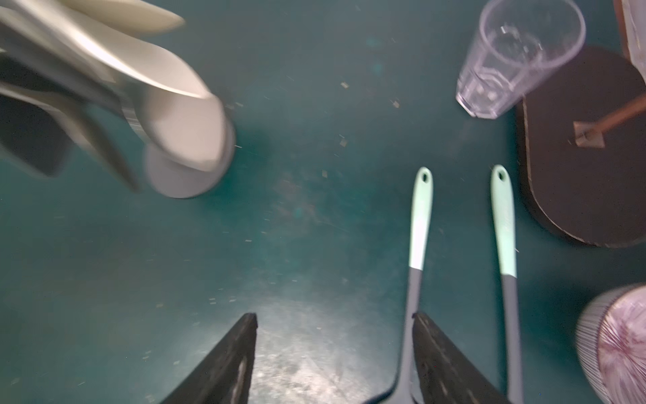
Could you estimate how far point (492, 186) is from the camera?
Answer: It's 263 mm away.
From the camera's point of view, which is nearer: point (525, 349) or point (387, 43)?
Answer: Point (525, 349) is nearer the lens.
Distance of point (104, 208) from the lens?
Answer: Close to 343 mm.
